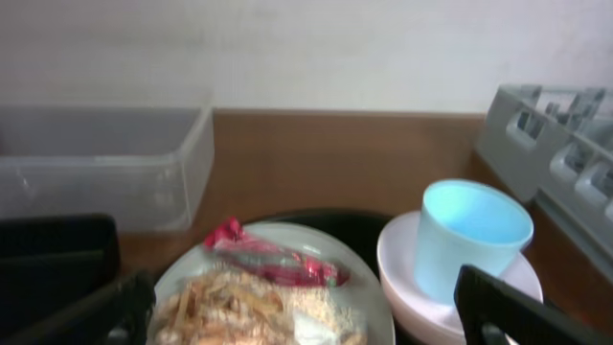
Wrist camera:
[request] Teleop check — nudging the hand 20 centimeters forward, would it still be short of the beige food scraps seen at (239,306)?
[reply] No.
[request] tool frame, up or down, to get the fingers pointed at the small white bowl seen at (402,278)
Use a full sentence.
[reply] In the gripper's own frame, pointing straight at the small white bowl seen at (402,278) requires the gripper to move down.
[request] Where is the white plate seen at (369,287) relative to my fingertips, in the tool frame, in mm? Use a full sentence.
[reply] In the end effector's own frame, reaching the white plate seen at (369,287) takes a move of 52 millimeters to the right, 126 millimeters down and 119 millimeters forward.
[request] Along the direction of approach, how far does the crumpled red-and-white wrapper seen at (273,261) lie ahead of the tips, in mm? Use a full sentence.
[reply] To be level with the crumpled red-and-white wrapper seen at (273,261), the gripper must still advance 137 millimeters.
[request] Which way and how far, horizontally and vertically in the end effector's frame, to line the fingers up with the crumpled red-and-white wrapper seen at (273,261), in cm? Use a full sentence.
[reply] The in-plane displacement from the gripper axis to the crumpled red-and-white wrapper seen at (273,261) amounts to 2.9 centimeters to the left and 11.4 centimeters down.
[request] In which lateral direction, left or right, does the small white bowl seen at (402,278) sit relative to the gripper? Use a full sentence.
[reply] In this image, the small white bowl seen at (402,278) sits on the gripper's right.
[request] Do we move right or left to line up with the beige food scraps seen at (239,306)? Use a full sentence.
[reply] To center on the beige food scraps seen at (239,306), the arm must translate left.
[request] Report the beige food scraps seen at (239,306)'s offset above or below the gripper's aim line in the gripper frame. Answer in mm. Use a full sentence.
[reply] The gripper's vertical error to the beige food scraps seen at (239,306), expressed in its own frame, is 114 millimeters down.
